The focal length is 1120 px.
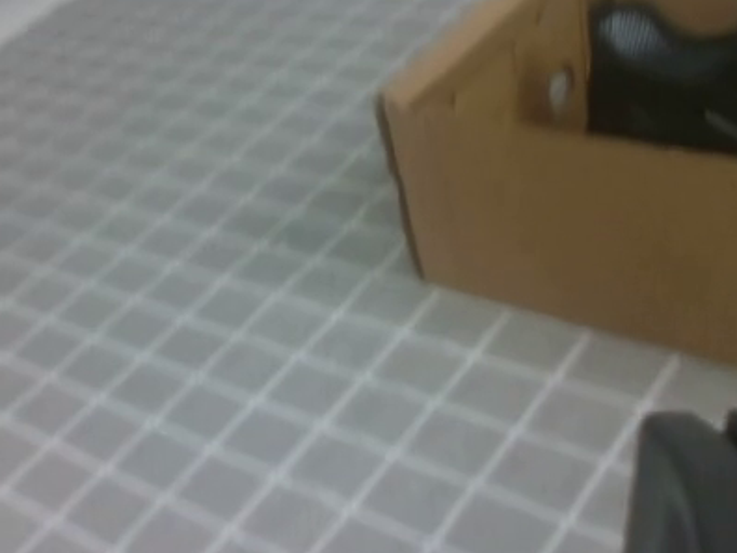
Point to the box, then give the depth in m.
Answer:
[631,235], 0.555 m

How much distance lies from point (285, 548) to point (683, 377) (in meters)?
0.213

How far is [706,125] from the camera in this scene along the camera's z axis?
0.671 metres

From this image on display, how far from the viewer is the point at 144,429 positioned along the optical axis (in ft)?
2.026

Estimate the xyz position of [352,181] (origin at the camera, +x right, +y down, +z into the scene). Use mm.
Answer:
(-11, -65, 771)

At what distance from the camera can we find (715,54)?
0.666m

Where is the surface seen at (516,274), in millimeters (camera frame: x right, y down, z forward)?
(81, -1, 627)

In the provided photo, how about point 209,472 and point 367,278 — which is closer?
point 209,472

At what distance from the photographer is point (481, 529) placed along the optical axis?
520mm

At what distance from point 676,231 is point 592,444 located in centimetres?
10.8

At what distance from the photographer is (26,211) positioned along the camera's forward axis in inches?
32.81

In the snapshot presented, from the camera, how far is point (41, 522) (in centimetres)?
57.7

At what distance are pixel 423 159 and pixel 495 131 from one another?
58 mm

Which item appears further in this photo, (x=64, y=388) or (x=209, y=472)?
(x=64, y=388)

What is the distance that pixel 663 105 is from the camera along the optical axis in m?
0.685

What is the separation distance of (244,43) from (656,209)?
0.534 meters

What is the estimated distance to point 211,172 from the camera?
2.690ft

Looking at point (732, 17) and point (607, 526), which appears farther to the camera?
point (732, 17)
